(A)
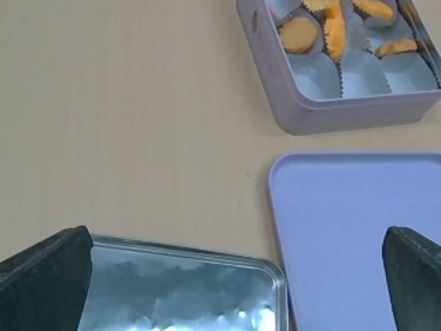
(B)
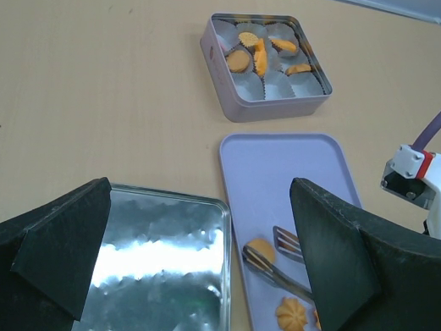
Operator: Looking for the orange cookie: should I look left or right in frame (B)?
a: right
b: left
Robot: a
